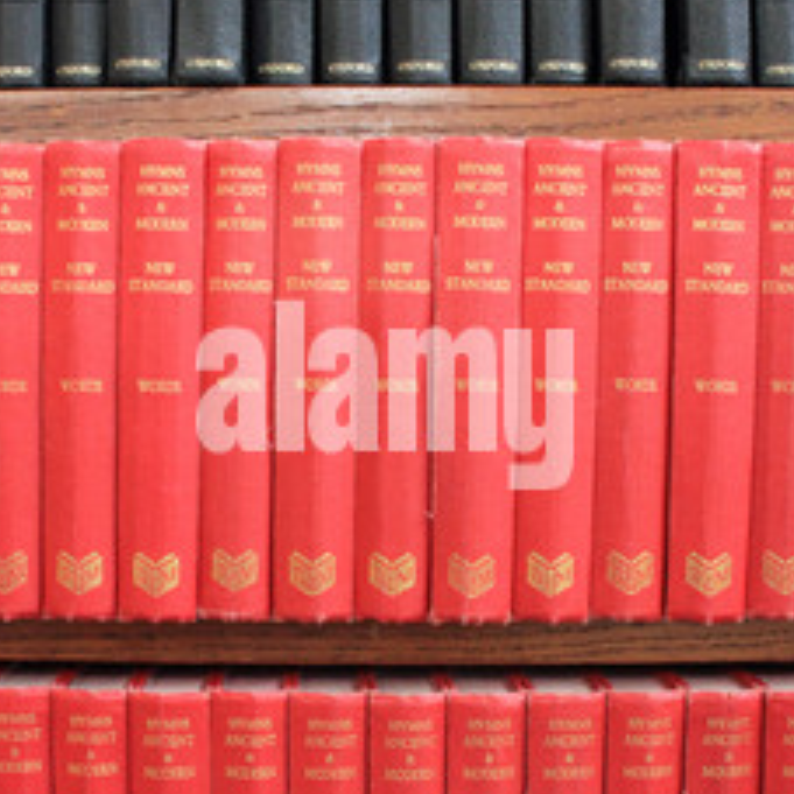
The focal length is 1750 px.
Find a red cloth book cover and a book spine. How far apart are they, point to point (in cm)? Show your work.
Red cloth book cover: pixel (561, 376), depth ~ 67.2 cm
Book spine: pixel (400, 390), depth ~ 67.1 cm
Gap across the image ~ 6.2 cm
Depth gap = 67.2 - 67.1 = 0.1 cm
Straight-line distance = sqrt(gap across the image**2 + depth gap**2) = sqrt(6.2**2 + 0.1**2) = 6.2 cm
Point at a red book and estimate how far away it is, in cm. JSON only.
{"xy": [316, 379], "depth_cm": 67.2}
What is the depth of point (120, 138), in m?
0.696
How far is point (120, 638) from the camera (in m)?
0.714
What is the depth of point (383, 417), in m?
0.674
